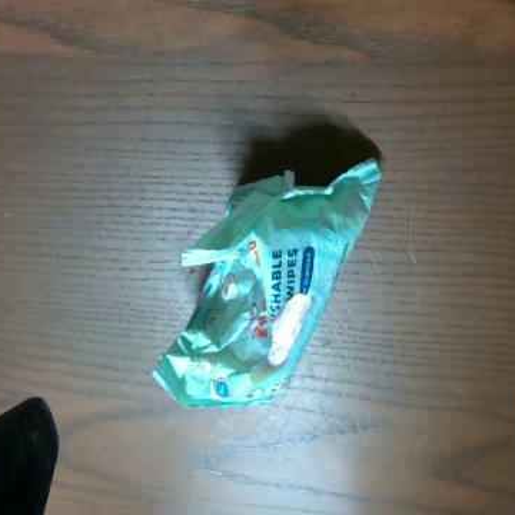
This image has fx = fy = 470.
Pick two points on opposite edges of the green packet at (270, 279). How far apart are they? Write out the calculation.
Actual size ≈ 5.4 cm
Edge pixels: (196, 245), (325, 304)
Size in pixels = sqrt((325 - 196)^2 + (304 - 245)^2) = 142 px
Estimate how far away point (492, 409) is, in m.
0.24
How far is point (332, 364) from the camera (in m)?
0.23
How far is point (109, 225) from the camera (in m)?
0.21
